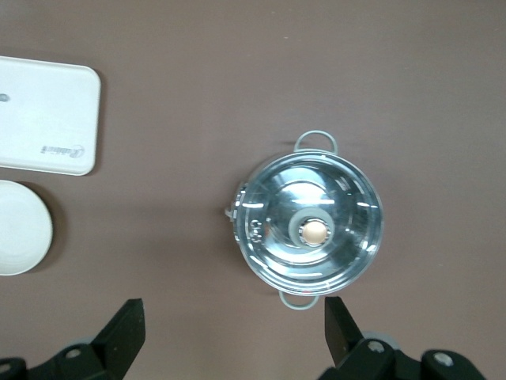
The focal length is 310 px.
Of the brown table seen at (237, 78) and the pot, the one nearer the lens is the pot.
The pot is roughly 9.6 inches across.
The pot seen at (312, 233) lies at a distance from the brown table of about 13.8 inches.
